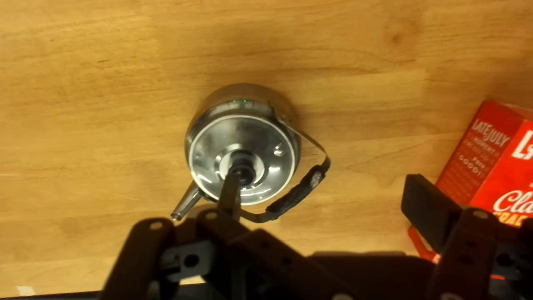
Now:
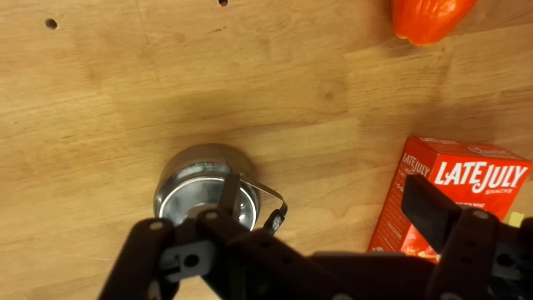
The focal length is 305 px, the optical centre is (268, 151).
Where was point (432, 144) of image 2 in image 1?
[516, 109]
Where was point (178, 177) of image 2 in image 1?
[212, 114]
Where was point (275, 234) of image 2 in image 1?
[310, 195]
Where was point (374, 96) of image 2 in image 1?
[451, 45]
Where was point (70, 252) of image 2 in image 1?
[101, 187]
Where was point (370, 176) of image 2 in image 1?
[429, 143]
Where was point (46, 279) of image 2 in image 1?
[76, 211]
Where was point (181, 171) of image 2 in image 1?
[216, 107]
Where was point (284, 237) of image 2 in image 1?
[319, 201]
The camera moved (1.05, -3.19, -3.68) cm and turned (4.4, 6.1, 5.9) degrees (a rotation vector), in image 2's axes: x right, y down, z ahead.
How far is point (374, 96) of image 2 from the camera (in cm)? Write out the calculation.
In image 1: (451, 45)
Lens distortion: small
Corrected for the turn = (451, 45) rotated by (-4.4, -6.1, -5.9) degrees = (396, 60)
Shift in y = 60 - 96 = -36 px
Pixels from centre = 60 - 151 = -91 px
Depth = (focal length * move down - pixels from centre * move ahead) / shift = (305 * (-3.19) - (-91) * (-3.68)) / (-36) = (-972.95 - 334.88) / (-36) = -1307.83 / (-36) = 36.3 cm
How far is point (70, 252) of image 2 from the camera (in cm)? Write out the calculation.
In image 1: (101, 187)
Lens distortion: small
Corrected for the turn = (101, 187) rotated by (-4.4, -6.1, -5.9) degrees = (59, 235)
Shift in y = 235 - 252 = -17 px
Pixels from centre = 235 - 151 = 84 px
Depth = (focal length * move down - pixels from centre * move ahead) / shift = (305 * (-3.19) - 84 * (-3.68)) / (-17) = (-972.95 - (-309.12)) / (-17) = -663.83 / (-17) = 39.0 cm
